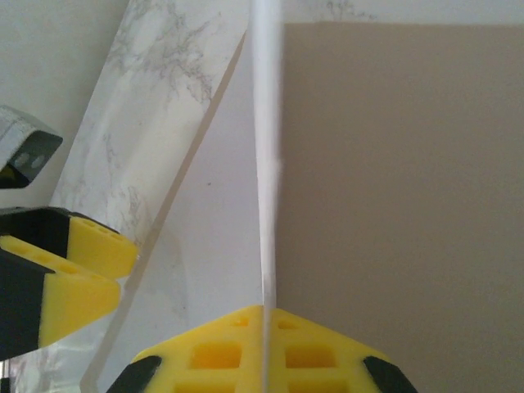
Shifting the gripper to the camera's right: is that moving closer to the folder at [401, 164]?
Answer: yes
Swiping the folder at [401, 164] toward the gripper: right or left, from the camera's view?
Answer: left
